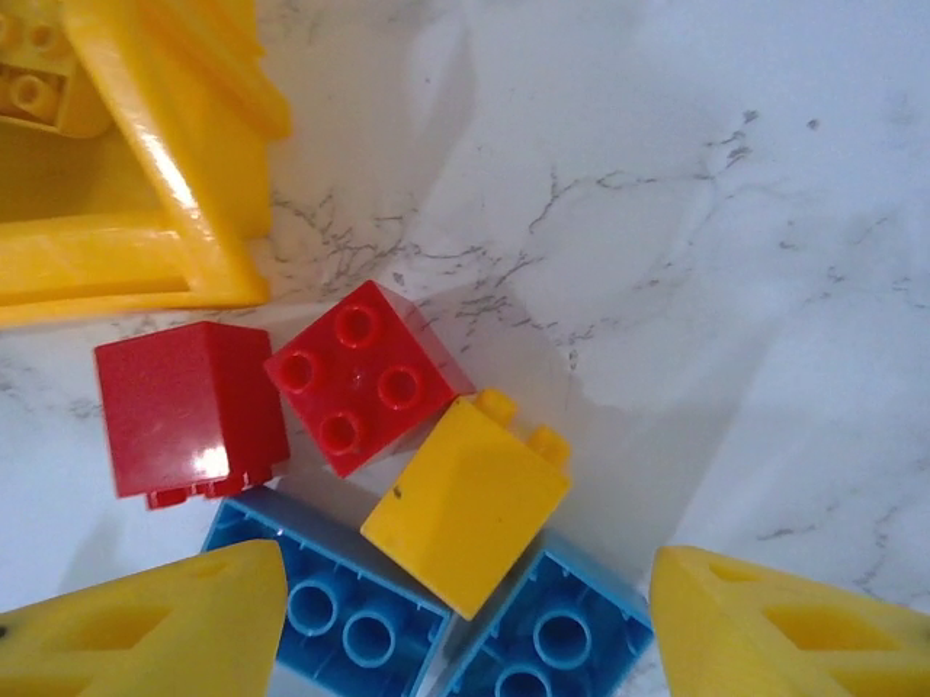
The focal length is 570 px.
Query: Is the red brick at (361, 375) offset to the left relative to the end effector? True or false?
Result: True.
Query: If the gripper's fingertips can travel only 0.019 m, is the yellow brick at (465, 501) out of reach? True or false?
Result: True.
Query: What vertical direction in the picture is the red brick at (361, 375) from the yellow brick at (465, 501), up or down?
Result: up
